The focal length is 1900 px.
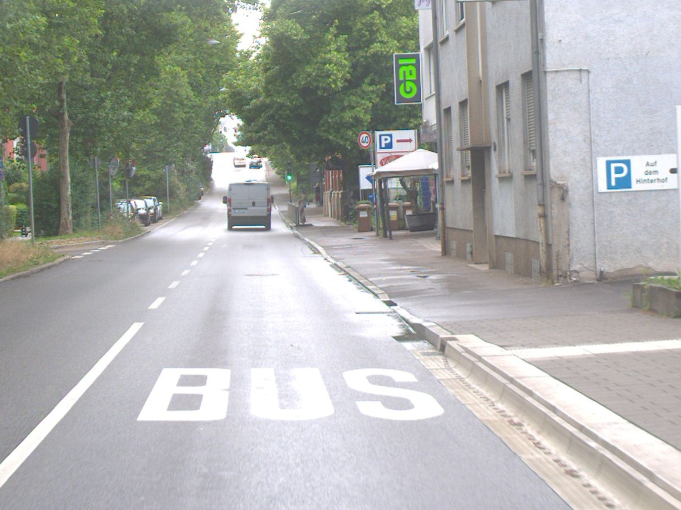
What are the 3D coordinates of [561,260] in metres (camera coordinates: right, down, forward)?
(3.26, 0.08, 28.26)

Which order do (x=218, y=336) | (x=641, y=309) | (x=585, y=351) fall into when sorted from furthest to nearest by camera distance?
1. (x=641, y=309)
2. (x=218, y=336)
3. (x=585, y=351)

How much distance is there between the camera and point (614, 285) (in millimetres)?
26440

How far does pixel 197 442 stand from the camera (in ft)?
39.0

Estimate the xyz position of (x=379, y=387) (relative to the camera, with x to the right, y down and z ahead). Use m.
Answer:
(0.31, 1.06, 15.28)

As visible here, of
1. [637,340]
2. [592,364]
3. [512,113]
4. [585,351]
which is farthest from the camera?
[512,113]

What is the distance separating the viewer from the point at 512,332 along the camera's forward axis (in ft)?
62.1

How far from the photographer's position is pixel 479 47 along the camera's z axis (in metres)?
38.5

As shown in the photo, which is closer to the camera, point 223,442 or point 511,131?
point 223,442

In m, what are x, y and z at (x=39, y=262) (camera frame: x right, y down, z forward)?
(-6.33, 0.16, 39.82)

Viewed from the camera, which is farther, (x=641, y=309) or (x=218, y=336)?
(x=641, y=309)

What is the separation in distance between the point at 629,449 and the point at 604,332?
26.3 ft

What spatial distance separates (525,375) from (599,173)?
44.7 ft

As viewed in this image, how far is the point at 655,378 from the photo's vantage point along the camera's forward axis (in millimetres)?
13619

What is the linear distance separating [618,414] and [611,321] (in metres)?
8.34

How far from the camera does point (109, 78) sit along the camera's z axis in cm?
6994

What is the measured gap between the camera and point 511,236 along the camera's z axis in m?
34.6

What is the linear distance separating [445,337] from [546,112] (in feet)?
35.6

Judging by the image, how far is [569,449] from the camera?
11390mm

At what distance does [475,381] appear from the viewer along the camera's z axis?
15.9m

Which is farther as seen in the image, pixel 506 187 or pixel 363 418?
pixel 506 187

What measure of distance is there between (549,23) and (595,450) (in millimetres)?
18485

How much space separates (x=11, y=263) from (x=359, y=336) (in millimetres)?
18052
